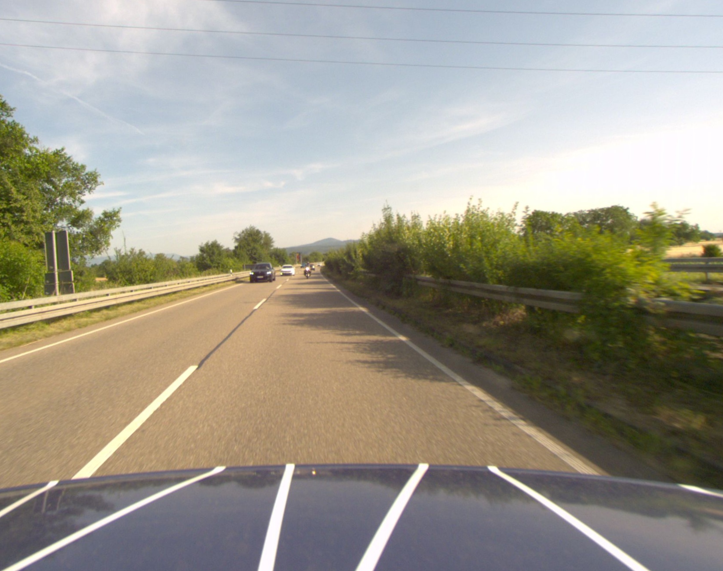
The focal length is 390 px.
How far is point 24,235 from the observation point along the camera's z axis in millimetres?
23076

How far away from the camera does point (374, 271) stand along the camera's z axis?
1770cm

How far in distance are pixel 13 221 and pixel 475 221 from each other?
30163mm

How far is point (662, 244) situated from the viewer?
18.2ft

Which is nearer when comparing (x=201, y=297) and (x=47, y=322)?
(x=47, y=322)

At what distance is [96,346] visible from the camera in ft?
26.0

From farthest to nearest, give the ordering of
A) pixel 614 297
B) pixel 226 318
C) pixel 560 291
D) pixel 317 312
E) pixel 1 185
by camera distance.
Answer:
pixel 1 185
pixel 317 312
pixel 226 318
pixel 560 291
pixel 614 297

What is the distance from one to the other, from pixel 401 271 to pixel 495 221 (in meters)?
5.15

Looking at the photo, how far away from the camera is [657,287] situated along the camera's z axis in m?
5.01

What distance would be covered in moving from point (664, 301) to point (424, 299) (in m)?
7.72

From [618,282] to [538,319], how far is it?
229 centimetres

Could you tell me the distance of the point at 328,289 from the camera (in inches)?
935

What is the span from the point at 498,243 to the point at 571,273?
277 cm

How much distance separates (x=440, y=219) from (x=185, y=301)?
13.2 m

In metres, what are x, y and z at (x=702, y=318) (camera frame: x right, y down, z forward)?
(3.62, 0.34, 5.08)

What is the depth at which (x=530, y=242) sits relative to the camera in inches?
285

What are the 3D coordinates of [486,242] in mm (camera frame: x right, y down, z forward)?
(2678, -993, 9499)

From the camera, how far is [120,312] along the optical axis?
42.1ft

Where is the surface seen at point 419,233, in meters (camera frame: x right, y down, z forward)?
(1.71, -1.69, 13.20)

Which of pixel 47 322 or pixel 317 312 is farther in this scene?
pixel 317 312

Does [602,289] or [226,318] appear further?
[226,318]

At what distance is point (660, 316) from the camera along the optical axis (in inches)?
183

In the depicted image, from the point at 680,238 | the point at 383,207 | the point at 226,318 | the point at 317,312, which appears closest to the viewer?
the point at 680,238
